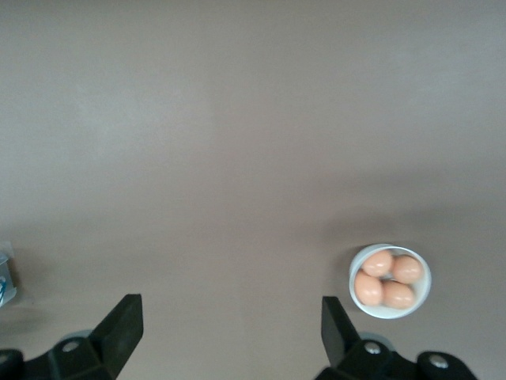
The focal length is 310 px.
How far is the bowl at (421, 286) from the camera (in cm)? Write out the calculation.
Physical size ~ 12.1 cm
Opposite edges: (349, 281), (431, 281)
Size in the image = 431 - 349 = 82 px
Distance from the camera = focal length * physical size / size in the image = 310 * 12.1 / 82 = 45.7 cm
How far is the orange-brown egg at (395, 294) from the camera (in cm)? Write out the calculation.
Physical size ~ 4.5 cm
Opposite edges: (383, 294), (413, 294)
Size in the image = 413 - 383 = 30 px
Distance from the camera = focal length * physical size / size in the image = 310 * 4.5 / 30 = 46.5 cm
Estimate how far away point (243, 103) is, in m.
0.466
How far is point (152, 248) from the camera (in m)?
0.511
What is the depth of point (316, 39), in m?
0.446
